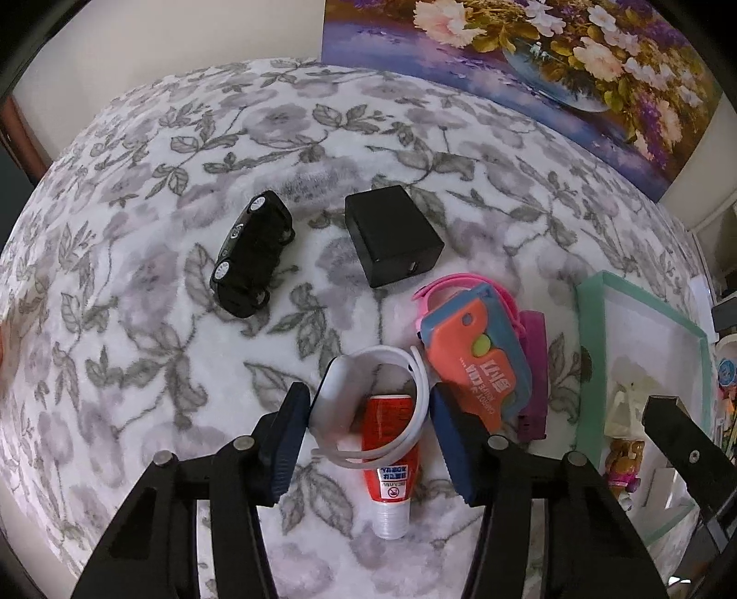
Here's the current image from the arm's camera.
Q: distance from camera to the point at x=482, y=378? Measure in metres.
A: 0.117 m
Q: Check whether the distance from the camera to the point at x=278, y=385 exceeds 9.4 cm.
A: yes
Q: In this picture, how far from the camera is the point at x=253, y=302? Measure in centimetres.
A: 14.6 cm
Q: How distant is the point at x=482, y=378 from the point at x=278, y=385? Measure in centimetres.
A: 10.2 cm
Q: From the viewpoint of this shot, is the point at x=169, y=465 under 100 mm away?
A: yes
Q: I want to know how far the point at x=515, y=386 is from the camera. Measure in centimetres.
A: 12.3 cm
